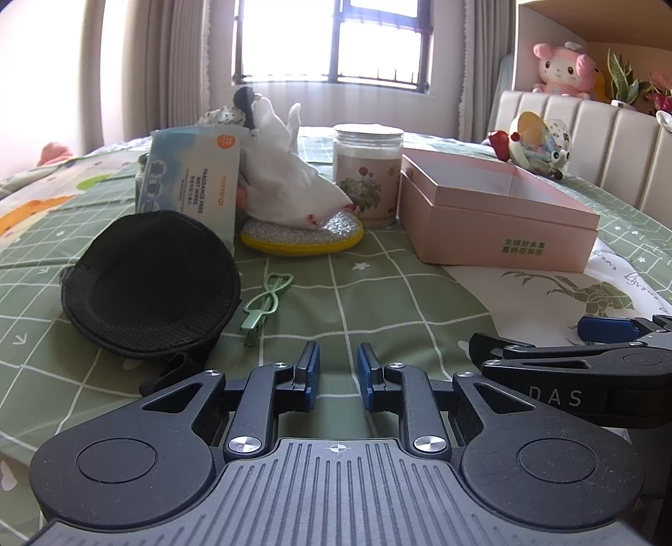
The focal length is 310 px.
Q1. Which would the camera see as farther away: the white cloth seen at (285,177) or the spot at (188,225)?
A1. The white cloth seen at (285,177).

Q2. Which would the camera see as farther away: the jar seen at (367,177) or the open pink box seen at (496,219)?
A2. The jar.

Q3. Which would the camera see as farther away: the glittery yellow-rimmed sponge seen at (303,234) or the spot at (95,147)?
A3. The spot at (95,147).

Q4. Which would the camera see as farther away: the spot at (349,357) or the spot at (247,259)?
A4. The spot at (247,259).

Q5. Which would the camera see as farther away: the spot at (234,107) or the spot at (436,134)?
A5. The spot at (436,134).

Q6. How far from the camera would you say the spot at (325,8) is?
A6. 163.6 cm.

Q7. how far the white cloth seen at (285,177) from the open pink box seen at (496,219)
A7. 18.6 cm.

